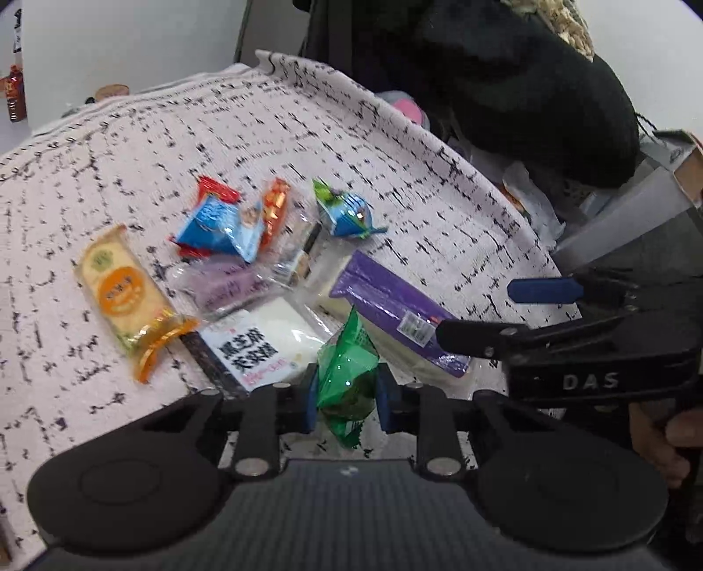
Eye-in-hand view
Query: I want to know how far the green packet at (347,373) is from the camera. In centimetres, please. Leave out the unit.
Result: 12.2
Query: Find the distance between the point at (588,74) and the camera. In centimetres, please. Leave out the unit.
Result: 24.9
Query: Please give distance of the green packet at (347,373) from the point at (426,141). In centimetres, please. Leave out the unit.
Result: 25.7
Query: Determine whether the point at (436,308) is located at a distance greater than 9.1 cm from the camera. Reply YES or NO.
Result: YES.
